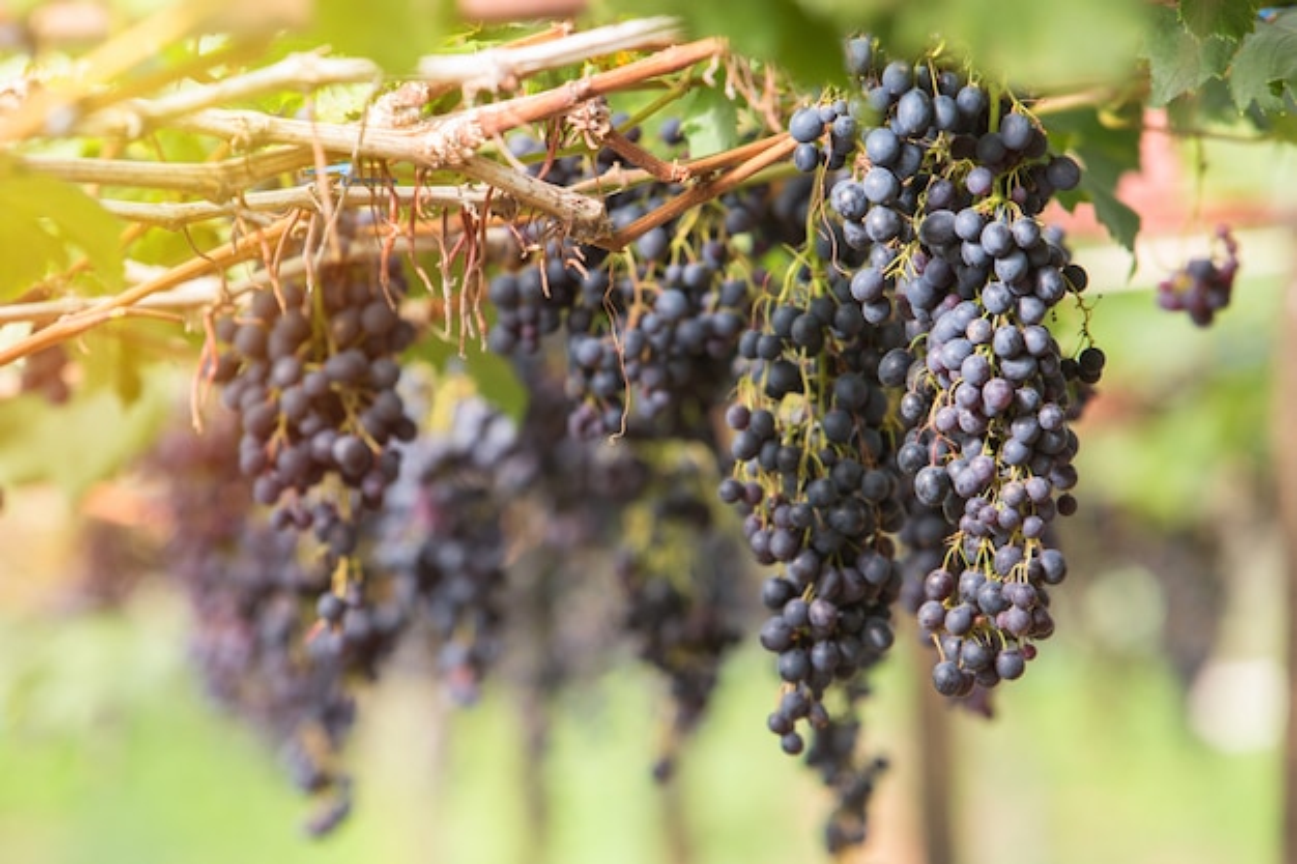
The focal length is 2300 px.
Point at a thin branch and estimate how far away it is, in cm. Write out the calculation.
Pixel: (409, 150)
Edges: (177, 121), (599, 204)
Span in pixels = sqrt((599 - 177)^2 + (204 - 121)^2) = 430 px
Real span ≈ 18.1 cm
Distance = focal length * real span / span in pixels = 2300 * 18.1 / 430 = 96.8 cm
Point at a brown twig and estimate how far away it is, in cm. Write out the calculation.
Pixel: (703, 193)
Edges: (603, 247), (794, 141)
Span in pixels = sqrt((794 - 603)^2 + (247 - 141)^2) = 218 px
Real span ≈ 10.1 cm
Distance = focal length * real span / span in pixels = 2300 * 10.1 / 218 = 106.6 cm
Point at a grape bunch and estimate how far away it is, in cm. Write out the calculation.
Pixel: (964, 342)
Edges: (927, 63), (1014, 672)
Span in pixels = sqrt((1014 - 927)^2 + (672 - 63)^2) = 615 px
Real span ≈ 25.8 cm
Distance = focal length * real span / span in pixels = 2300 * 25.8 / 615 = 96.5 cm
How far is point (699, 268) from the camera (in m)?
1.189
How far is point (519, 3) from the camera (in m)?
1.178
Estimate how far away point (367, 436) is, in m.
1.224
